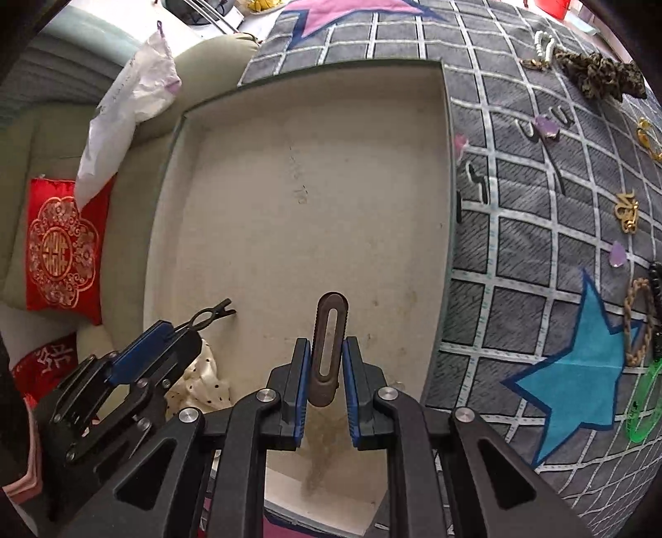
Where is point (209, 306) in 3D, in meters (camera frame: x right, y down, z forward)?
(-0.086, 0.018, 0.176)

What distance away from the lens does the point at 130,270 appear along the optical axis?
0.385 metres

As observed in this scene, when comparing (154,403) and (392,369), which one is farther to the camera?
(392,369)

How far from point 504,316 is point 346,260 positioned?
96 millimetres

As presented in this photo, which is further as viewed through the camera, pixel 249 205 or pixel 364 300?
pixel 249 205

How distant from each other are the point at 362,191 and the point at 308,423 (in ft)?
0.478

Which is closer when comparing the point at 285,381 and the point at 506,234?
the point at 285,381

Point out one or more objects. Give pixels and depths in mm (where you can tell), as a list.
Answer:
- green bangle (646, 405)
- grey checked cloth (537, 248): 106 mm
- braided ring (639, 323)
- brown slotted hair clip (329, 343): 129 mm
- leopard scrunchie (600, 75)

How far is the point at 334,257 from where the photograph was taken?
144mm

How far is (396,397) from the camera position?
74 millimetres

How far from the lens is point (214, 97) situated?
0.151m

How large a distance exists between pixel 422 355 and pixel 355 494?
0.381 ft

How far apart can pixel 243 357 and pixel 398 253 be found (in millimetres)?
120

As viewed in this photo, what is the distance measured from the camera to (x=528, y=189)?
0.352ft

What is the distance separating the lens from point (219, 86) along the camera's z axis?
306 millimetres

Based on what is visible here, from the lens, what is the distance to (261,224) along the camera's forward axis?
162 millimetres

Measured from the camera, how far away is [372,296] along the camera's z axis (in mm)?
136

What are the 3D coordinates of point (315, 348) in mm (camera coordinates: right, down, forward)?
(-5, 33, 124)
